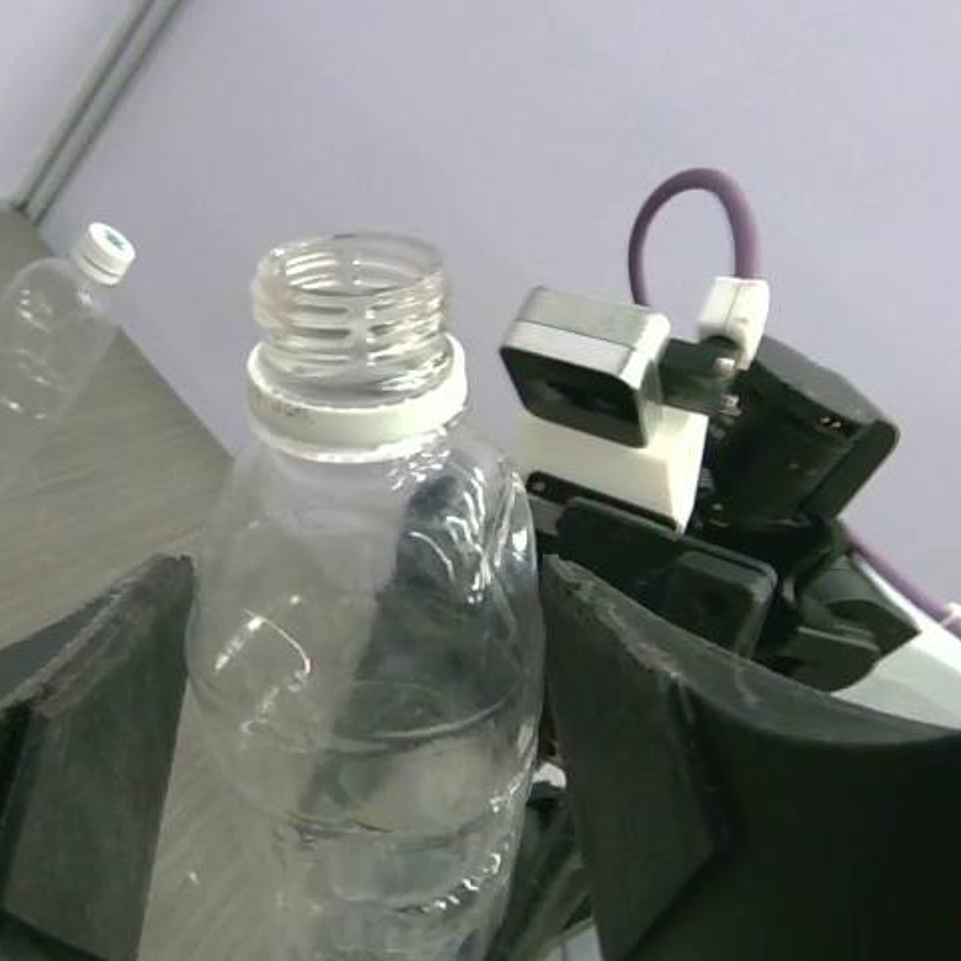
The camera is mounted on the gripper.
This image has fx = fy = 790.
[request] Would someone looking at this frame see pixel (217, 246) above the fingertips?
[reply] Yes.
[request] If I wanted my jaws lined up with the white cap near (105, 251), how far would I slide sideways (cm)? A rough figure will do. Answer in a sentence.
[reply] The left/right displacement of the white cap near (105, 251) relative to the tool tip is 15 cm to the left.
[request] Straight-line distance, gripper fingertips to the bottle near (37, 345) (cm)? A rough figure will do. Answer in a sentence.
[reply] The gap between the jaw tips and the bottle near (37, 345) is about 39 cm.
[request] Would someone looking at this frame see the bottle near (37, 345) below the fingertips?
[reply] No.
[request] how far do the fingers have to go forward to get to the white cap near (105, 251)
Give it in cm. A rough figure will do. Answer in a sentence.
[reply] Along the gripper's pointing direction, the white cap near (105, 251) lies ahead of the fingertips by 31 cm.
